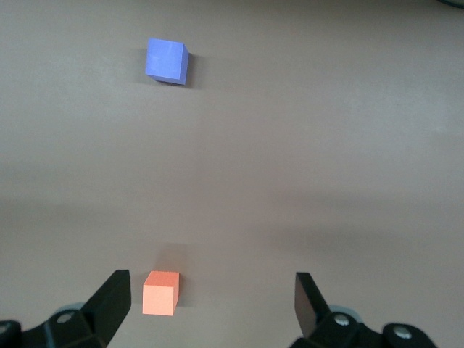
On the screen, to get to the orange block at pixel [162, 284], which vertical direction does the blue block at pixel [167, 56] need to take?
down

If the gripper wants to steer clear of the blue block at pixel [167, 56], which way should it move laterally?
right

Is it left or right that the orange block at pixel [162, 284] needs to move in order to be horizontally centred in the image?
right

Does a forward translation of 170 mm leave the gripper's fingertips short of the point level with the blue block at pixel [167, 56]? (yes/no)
yes

